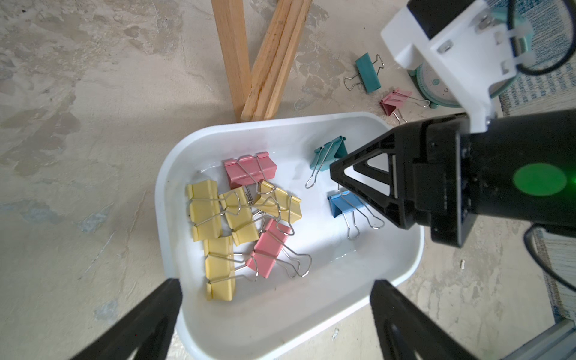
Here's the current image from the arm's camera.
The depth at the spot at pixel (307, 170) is ten inches.
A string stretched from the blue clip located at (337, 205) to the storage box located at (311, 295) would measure four inches.
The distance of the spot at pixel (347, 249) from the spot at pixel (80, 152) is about eleven inches.
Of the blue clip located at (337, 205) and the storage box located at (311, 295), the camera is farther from the blue clip.
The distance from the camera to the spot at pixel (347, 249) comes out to ten inches.
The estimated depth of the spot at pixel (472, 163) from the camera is four inches.
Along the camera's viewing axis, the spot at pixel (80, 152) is seven inches out.
